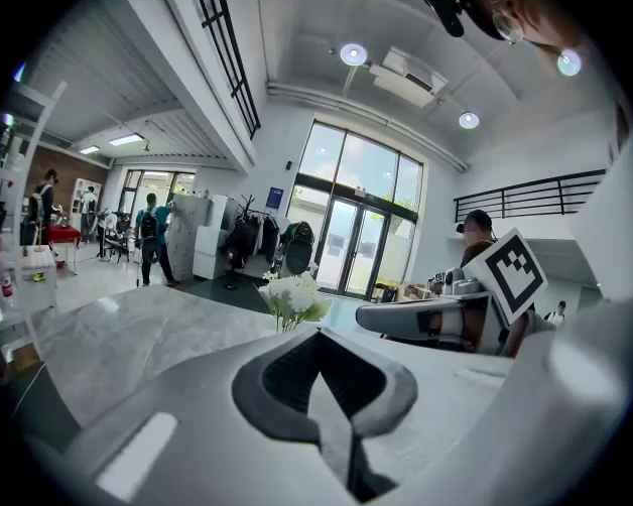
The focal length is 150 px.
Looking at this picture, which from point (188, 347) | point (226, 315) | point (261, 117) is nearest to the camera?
point (188, 347)

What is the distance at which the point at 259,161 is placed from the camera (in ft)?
10.131

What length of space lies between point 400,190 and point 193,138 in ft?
16.863

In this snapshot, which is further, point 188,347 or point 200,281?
point 200,281

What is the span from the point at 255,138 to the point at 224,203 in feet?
5.997

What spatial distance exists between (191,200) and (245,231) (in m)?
1.596

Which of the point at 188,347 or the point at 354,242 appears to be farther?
the point at 354,242

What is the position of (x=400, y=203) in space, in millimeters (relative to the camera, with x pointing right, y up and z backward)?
(2348, 1399, -3833)

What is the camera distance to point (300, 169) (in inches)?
135.18

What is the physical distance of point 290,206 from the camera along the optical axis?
11.442ft

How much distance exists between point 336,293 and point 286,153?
360.8 centimetres

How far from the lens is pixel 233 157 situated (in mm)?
2347

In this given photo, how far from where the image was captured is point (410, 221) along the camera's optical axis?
388.3 centimetres

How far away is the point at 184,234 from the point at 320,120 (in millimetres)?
4347

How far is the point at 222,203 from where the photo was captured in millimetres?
2712

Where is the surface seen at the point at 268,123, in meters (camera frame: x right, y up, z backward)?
(-1.189, 3.227, -3.028)

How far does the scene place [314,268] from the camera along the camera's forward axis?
2.768m

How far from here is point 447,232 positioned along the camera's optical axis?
371.5cm

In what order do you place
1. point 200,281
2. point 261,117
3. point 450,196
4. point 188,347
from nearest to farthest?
point 188,347 → point 200,281 → point 261,117 → point 450,196

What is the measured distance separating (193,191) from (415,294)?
5626mm

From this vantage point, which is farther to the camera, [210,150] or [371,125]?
[371,125]

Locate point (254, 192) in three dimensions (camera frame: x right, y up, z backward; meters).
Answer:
(-1.376, 1.358, -3.118)

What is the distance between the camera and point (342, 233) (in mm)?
3713
